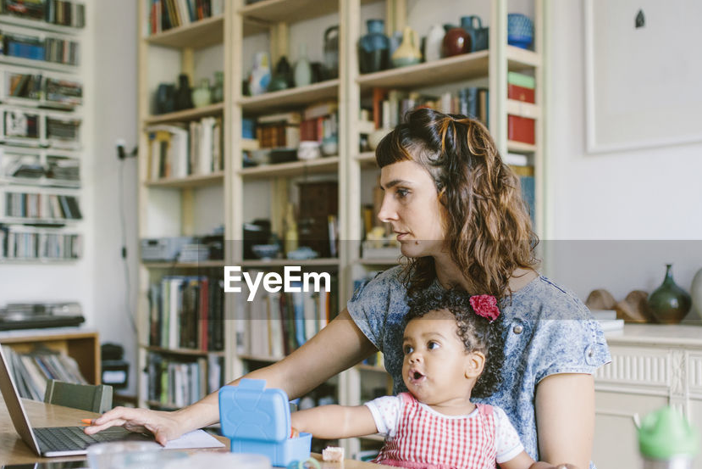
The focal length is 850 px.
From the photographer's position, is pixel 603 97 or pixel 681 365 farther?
pixel 603 97

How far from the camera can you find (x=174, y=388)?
4.46 m

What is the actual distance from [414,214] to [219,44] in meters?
3.32

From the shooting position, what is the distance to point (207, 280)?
4.30 m

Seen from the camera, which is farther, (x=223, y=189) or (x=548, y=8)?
(x=223, y=189)

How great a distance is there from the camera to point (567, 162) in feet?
10.9

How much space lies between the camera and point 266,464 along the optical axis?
0.94m

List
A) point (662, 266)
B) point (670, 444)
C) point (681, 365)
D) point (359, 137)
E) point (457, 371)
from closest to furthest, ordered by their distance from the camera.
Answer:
point (670, 444) → point (457, 371) → point (681, 365) → point (662, 266) → point (359, 137)

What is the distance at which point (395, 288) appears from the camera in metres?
1.91

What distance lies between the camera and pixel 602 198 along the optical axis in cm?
319

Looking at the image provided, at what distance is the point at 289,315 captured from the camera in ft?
12.8

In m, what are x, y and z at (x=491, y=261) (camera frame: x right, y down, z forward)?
(0.28, 0.05, 1.68)

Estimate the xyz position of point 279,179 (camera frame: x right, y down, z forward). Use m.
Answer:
(-0.36, -0.28, 4.32)

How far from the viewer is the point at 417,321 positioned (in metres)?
1.57

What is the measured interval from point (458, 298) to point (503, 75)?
165 centimetres

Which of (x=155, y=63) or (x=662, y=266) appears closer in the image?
(x=662, y=266)

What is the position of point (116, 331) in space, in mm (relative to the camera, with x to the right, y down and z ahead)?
(-1420, 585, 5110)

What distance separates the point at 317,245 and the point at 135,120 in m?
1.74

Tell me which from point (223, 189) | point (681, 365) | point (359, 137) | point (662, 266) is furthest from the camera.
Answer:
point (223, 189)

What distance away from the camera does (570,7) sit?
131 inches

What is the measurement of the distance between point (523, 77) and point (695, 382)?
1361 millimetres

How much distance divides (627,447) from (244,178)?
2.47 metres

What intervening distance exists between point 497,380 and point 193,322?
9.73 ft
